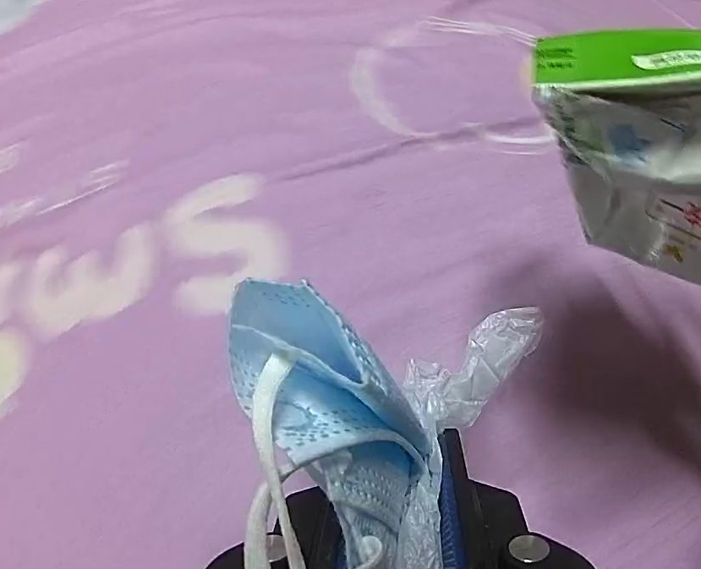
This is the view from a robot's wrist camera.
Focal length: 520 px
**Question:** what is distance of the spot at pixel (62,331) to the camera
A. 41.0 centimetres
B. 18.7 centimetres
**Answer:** B

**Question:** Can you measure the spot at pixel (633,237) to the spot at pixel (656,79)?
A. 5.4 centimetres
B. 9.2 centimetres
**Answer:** A

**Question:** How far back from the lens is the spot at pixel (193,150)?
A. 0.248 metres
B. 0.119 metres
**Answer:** A

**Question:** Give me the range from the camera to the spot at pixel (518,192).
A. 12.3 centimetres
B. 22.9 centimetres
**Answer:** B

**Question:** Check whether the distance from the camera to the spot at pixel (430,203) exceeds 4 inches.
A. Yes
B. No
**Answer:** A

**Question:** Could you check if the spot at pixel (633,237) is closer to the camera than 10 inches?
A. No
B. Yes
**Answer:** B

